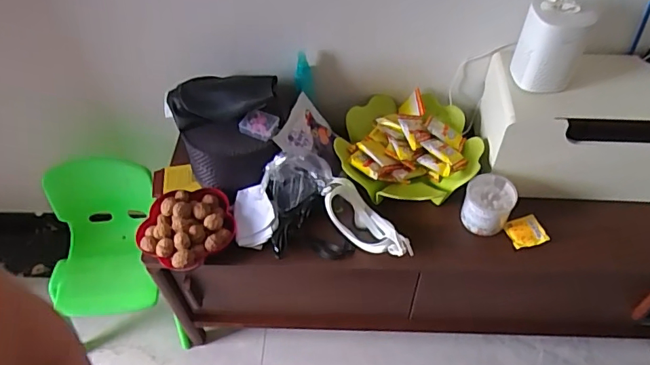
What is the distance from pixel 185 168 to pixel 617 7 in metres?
0.926

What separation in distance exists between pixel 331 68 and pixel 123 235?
689 millimetres

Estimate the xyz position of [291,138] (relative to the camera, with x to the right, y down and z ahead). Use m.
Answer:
(-0.068, -0.089, 0.998)

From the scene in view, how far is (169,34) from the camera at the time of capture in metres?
0.920

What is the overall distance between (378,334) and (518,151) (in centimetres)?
57.6

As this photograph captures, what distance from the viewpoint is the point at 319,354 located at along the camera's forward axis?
3.992ft

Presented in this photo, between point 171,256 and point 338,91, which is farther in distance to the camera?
point 338,91

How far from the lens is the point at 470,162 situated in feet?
3.176

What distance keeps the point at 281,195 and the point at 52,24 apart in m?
0.538

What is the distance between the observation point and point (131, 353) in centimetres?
128.0

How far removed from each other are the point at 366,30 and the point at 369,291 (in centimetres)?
51.8

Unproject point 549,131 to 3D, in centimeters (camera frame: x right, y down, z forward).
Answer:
(40.3, -9.1, 88.0)

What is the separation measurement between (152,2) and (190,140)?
0.268 meters

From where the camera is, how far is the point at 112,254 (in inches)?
50.22

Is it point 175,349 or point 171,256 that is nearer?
point 171,256

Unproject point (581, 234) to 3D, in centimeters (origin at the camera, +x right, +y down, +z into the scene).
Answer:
(49.7, 10.1, 95.2)

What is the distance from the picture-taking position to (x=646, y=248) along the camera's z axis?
93.7cm

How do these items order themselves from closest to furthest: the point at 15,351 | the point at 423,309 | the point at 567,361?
the point at 15,351 < the point at 423,309 < the point at 567,361

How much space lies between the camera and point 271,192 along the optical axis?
100.2 cm

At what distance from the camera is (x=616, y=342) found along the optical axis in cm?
123.1

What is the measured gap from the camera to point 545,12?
830 mm

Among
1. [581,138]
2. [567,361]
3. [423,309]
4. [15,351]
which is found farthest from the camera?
[567,361]

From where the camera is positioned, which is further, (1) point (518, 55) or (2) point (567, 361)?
(2) point (567, 361)
